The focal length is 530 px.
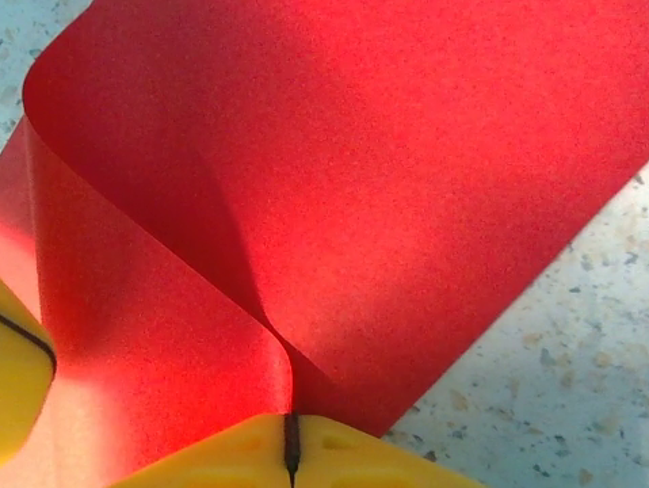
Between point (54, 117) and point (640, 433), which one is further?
point (54, 117)

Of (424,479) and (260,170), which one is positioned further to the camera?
(260,170)

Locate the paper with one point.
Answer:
(393, 119)

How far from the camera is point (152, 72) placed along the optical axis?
10.0cm

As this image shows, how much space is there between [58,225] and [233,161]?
40 mm

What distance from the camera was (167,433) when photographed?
0.327 feet

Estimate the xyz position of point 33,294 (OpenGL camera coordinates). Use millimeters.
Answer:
(-63, -11, -109)

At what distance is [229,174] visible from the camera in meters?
0.097

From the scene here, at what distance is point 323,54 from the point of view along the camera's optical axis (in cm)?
9.2

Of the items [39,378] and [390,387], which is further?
[390,387]

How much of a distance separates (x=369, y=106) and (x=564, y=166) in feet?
0.105

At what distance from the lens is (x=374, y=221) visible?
0.091 m

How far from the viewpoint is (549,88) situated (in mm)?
83

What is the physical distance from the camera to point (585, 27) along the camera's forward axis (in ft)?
0.269

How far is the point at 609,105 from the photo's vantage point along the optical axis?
0.081 m

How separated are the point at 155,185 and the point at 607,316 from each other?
80 millimetres

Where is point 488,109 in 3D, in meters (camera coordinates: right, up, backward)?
(0.026, 0.021, -0.086)

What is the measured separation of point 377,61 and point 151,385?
0.237ft
